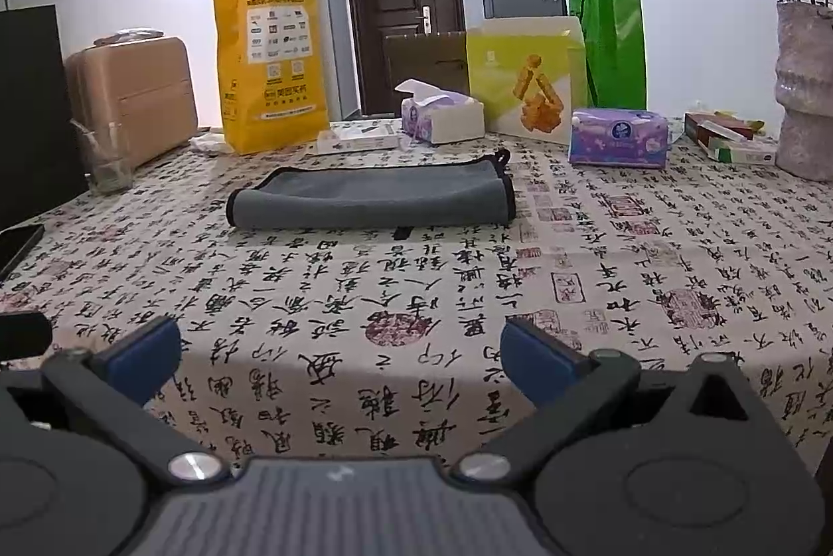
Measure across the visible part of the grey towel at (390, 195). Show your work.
Physical span: about 28.9 cm
Edges: (226, 209), (512, 185)
Span in pixels = sqrt((512 - 226)^2 + (209 - 185)^2) = 287 px
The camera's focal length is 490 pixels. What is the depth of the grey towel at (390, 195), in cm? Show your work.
Depth = focal length * physical span / span in pixels = 490 * 28.9 / 287 = 49.3 cm
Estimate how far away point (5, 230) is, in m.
0.61
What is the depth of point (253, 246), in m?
0.48
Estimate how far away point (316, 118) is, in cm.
90.0
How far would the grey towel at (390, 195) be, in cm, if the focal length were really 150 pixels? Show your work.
Depth = focal length * physical span / span in pixels = 150 * 28.9 / 287 = 15.1 cm
